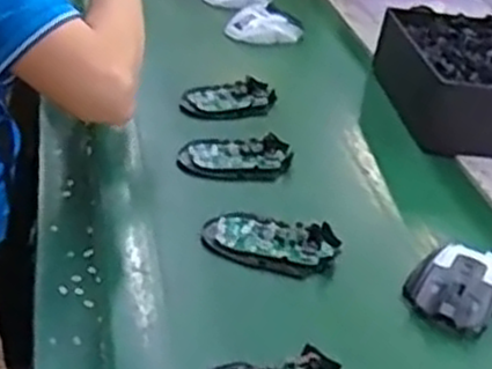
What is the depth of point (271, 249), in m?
0.759
